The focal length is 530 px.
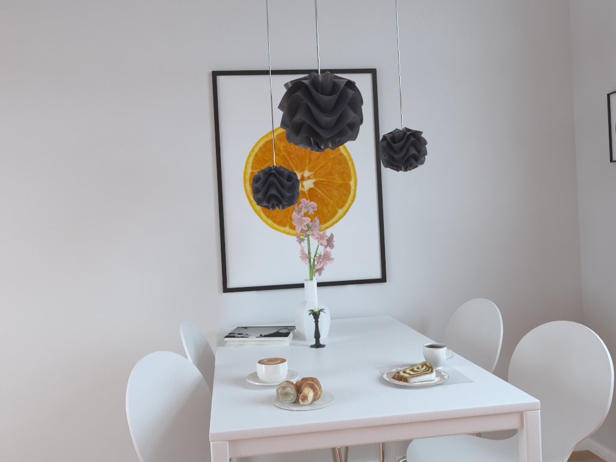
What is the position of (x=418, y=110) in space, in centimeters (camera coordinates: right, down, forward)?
(63, -57, 266)

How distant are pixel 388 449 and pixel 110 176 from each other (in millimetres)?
1890

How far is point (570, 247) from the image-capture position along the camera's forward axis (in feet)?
9.06

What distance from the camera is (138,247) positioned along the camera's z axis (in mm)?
2496

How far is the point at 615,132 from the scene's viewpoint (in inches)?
97.1

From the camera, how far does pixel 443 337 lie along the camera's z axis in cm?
268

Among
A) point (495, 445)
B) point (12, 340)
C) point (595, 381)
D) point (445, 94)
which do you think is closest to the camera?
point (595, 381)

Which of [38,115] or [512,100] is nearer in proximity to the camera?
[38,115]

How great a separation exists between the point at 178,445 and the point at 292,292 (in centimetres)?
109

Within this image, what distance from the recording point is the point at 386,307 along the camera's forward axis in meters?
2.64

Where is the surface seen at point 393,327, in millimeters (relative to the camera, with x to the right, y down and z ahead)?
(441, 447, 2327)

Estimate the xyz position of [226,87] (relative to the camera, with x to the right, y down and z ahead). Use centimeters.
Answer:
(-31, -65, 254)

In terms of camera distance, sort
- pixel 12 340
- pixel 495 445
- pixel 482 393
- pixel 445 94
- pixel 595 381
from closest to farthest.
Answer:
1. pixel 482 393
2. pixel 595 381
3. pixel 495 445
4. pixel 12 340
5. pixel 445 94

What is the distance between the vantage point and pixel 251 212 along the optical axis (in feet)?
8.37

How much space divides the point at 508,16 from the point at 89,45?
2065 millimetres

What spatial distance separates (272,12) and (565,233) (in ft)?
6.10

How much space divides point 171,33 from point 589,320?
99.2 inches

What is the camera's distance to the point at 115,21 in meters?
2.48

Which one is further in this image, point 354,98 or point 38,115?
point 38,115

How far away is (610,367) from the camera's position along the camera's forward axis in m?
1.61

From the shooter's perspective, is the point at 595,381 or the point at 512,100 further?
the point at 512,100

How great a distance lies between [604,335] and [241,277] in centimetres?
180

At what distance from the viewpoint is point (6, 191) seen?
2424mm
